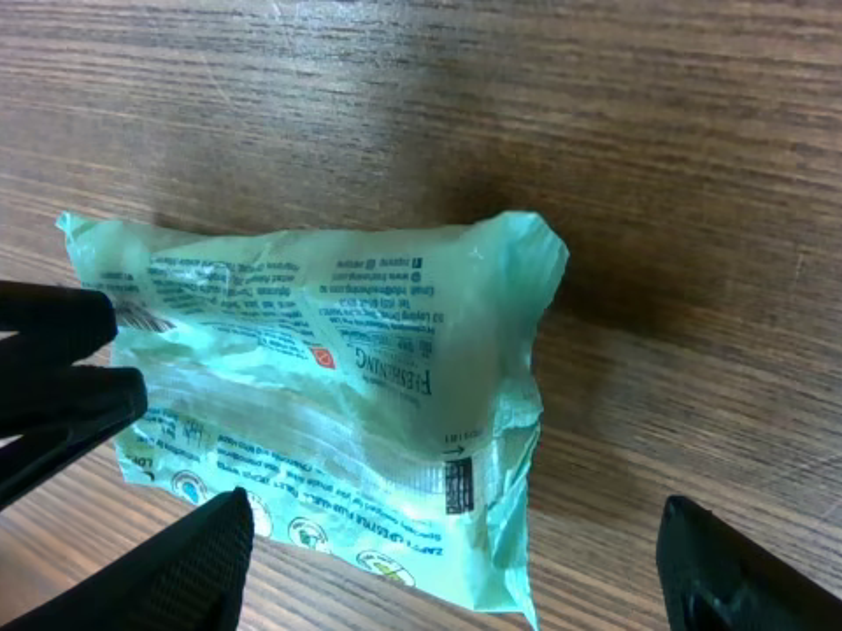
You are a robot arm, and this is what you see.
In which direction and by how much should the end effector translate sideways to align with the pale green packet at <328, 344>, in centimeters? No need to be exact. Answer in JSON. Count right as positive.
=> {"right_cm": -2}
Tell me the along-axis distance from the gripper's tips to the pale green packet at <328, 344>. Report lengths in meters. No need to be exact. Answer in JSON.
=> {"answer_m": 0.02}
